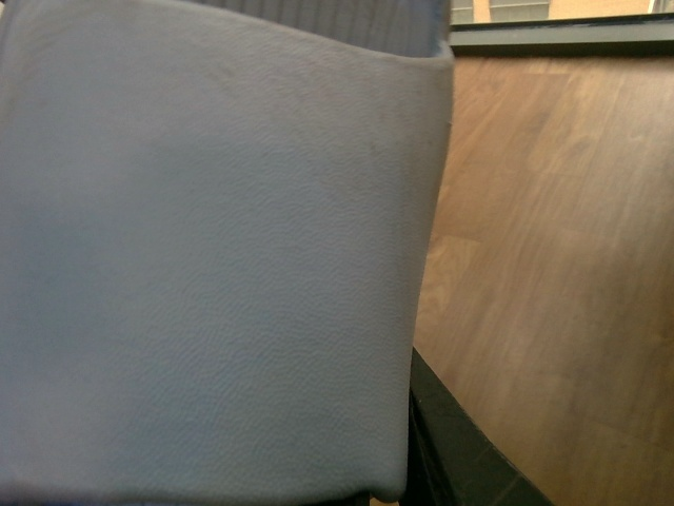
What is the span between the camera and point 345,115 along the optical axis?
6.4 cm

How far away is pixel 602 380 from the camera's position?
47.2cm

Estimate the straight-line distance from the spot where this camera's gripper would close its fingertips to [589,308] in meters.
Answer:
0.527

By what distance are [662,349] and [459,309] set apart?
0.230m

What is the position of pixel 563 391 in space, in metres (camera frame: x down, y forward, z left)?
(0.151, 0.476, -0.260)

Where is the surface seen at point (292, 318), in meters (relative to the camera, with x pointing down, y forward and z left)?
(0.009, 0.062, 0.007)

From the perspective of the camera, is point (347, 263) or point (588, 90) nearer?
point (347, 263)

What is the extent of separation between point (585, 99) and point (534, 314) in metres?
0.431

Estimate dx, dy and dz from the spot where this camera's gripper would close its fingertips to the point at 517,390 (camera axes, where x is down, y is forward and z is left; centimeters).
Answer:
(13.3, 39.0, -20.4)

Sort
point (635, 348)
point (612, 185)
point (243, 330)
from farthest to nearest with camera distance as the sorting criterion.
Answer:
point (612, 185) → point (635, 348) → point (243, 330)

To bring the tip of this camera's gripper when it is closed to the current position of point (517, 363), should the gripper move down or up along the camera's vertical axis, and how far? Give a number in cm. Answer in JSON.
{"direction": "down", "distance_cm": 10.6}

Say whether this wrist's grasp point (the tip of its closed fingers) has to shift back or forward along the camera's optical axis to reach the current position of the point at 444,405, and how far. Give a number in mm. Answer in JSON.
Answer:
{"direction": "back", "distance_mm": 29}

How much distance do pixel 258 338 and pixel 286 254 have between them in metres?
0.013

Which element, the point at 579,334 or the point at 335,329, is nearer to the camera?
the point at 335,329

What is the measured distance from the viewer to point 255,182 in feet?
0.203

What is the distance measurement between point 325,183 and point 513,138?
769mm

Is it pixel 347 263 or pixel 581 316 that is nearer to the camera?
pixel 347 263

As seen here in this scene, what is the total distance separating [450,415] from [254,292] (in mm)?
39

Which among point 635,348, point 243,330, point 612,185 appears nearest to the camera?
point 243,330

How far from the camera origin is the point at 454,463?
62 millimetres

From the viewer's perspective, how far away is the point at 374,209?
0.066 meters

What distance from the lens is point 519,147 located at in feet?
2.365

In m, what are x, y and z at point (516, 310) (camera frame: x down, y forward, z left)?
(0.067, 0.550, -0.236)

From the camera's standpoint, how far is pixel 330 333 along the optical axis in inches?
2.52

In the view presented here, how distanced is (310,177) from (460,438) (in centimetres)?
4.7

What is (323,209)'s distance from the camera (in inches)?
2.50

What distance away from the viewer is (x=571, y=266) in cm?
56.5
